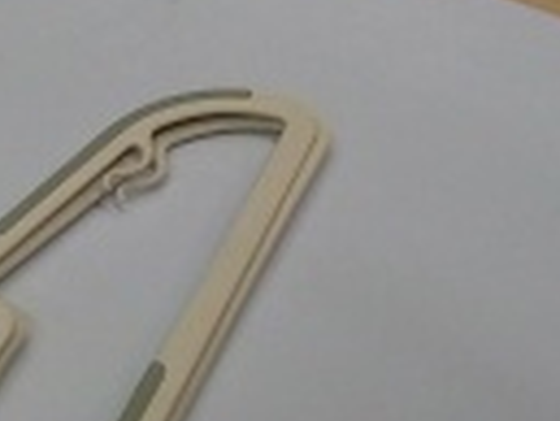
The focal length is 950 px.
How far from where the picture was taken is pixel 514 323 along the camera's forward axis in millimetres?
315

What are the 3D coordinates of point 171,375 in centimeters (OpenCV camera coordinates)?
(-3.3, 4.9, 28.1)

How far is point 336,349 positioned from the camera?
0.988 ft

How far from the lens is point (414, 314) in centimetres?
31.4

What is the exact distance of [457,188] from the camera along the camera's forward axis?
358 millimetres

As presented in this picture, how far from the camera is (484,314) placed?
0.317 m

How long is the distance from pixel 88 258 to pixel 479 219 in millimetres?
138

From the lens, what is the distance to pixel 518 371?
302mm

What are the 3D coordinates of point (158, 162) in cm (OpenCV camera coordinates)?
(-4.6, -1.8, 35.1)

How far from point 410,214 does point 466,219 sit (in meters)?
0.019

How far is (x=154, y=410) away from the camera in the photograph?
0.889ft

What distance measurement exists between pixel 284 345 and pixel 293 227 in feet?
0.168

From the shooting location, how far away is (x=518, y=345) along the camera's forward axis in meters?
0.310

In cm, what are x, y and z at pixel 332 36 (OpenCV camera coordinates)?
(2.1, -7.7, 42.2)

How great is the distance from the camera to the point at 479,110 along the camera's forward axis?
0.392 meters
